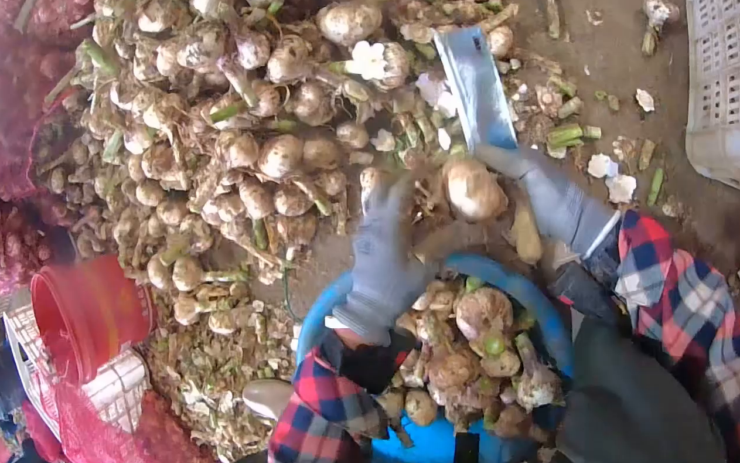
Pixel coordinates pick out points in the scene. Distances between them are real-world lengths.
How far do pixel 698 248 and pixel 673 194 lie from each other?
4.31 inches

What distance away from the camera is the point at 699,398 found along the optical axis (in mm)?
146

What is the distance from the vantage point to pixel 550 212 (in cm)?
27.9

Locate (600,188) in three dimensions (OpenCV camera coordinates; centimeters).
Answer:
(32.3, -7.0, 43.5)

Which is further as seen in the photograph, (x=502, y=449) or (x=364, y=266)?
(x=502, y=449)

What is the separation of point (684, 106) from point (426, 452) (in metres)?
0.701

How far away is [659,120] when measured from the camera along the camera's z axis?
396 millimetres

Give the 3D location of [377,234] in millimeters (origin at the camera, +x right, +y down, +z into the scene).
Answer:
(6, 3, 288)

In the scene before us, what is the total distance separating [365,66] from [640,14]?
17.64 inches

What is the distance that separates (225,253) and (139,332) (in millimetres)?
307

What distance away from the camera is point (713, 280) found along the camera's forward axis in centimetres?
19.7

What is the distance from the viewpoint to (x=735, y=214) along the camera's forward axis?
359mm

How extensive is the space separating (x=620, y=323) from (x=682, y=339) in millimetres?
70

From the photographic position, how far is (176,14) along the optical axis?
13.60 inches

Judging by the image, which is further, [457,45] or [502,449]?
[502,449]

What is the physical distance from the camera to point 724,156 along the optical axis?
282 millimetres

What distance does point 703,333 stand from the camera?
0.182 m

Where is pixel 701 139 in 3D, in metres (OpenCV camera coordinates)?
(0.475, -0.155, 0.347)

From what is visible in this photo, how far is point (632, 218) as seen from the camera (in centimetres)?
23.7

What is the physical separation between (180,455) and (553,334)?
2.809 ft
